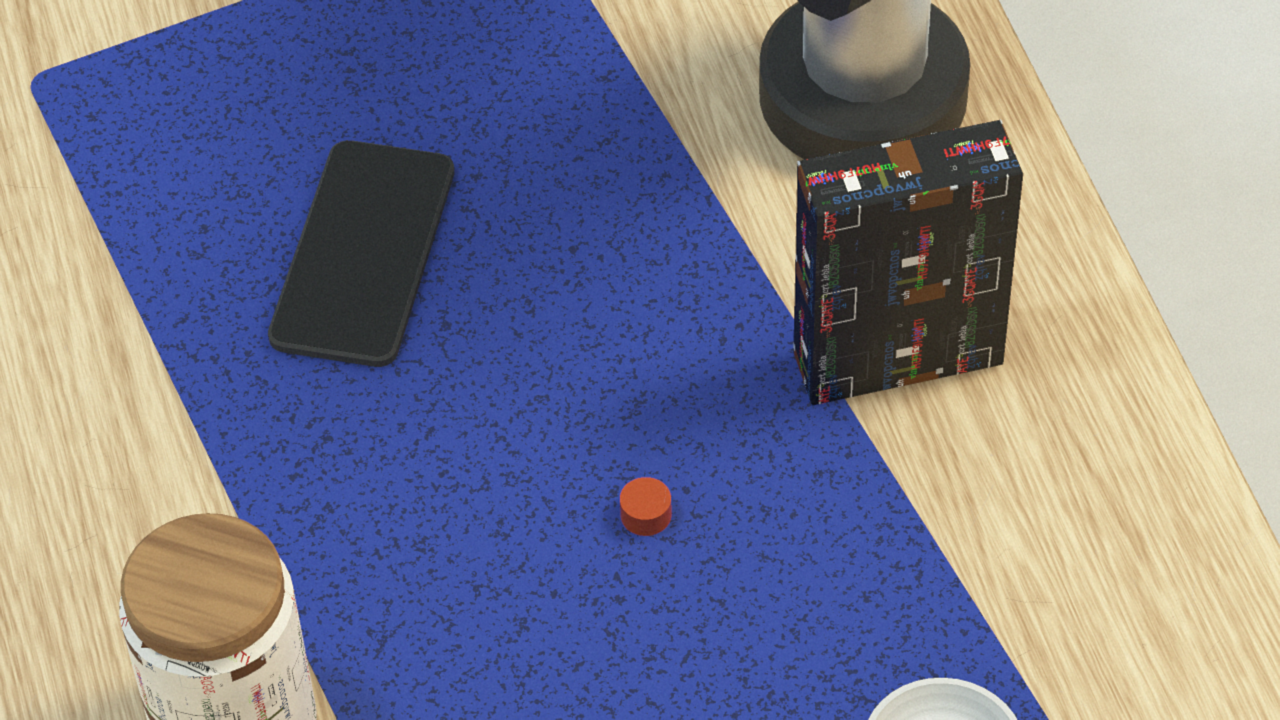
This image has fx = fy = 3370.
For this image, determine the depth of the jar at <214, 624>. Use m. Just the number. 1.50
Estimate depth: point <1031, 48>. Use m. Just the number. 2.72
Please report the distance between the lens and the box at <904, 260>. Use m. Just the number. 1.65
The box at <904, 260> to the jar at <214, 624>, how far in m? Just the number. 0.39
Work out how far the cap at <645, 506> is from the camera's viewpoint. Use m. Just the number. 1.67
